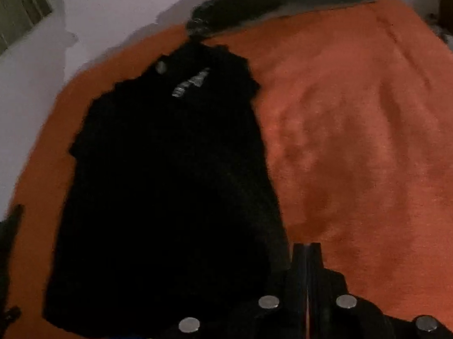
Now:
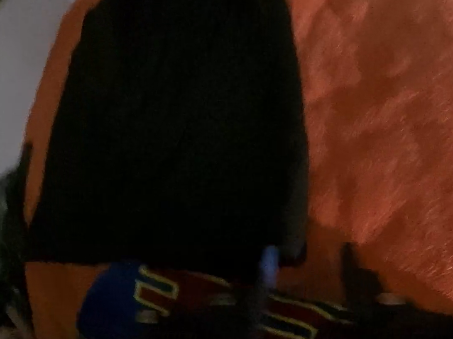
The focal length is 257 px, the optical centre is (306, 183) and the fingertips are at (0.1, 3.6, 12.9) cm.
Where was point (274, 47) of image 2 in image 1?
[249, 189]
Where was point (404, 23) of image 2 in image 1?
[338, 171]
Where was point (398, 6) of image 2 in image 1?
[335, 157]
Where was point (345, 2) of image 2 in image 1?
[298, 151]
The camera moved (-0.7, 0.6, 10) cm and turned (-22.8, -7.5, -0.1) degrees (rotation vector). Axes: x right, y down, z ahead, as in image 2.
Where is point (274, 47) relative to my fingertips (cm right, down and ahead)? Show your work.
Match in image 1: (249, 189)
Lens distortion: too large to triangulate
Estimated depth: about 20.8 cm
Right of the camera: about -2.9 cm
Down from the camera: about -12.4 cm
From the fingertips = (right, down, depth) - fingertips = (-2.9, -12.4, 20.8) - (0.1, 3.6, 12.9) = (-3.0, -16.0, 7.9) cm
Between the fingers? no
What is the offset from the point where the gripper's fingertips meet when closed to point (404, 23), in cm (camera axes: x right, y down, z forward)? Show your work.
Match in image 1: (338, 171)
Lens distortion: too large to triangulate
Estimated depth: about 18.0 cm
Right of the camera: about 8.6 cm
Down from the camera: about -14.1 cm
From the fingertips = (right, down, depth) - fingertips = (8.6, -14.1, 18.0) - (0.1, 3.6, 12.9) = (8.5, -17.7, 5.1) cm
Between the fingers? no
